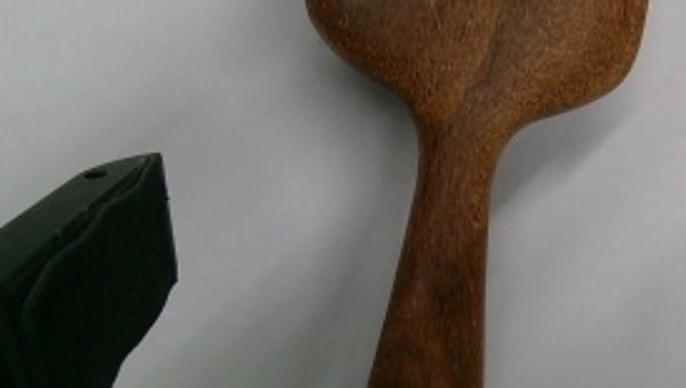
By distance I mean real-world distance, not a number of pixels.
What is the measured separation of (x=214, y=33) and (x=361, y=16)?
5.2 cm

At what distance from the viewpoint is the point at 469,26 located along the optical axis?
112mm

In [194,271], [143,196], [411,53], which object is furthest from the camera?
[194,271]

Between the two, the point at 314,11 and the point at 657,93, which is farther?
the point at 657,93

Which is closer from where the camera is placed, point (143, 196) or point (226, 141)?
point (143, 196)

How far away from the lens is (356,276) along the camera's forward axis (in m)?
0.14

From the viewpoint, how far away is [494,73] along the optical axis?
0.372ft

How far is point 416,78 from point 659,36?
9.4 centimetres

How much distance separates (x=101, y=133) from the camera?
0.14 meters

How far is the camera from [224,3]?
15.2 centimetres

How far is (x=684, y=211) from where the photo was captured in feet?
0.49

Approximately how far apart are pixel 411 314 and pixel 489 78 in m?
0.05

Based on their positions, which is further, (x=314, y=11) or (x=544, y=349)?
(x=544, y=349)

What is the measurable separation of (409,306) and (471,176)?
1.22 inches

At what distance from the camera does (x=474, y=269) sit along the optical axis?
11.6 centimetres

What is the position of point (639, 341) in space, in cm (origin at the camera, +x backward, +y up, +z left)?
(-14.3, -4.1, -8.1)

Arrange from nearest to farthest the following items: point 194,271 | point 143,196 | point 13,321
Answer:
point 13,321, point 143,196, point 194,271

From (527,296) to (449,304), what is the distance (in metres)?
0.04

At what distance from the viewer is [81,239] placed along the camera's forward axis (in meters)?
0.07

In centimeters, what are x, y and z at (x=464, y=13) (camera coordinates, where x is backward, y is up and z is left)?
(-11.2, 3.8, -2.6)

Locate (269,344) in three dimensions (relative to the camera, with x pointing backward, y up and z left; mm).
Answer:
(-139, -37, 18)

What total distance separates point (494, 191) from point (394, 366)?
5.8 cm

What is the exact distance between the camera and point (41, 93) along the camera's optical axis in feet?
0.48
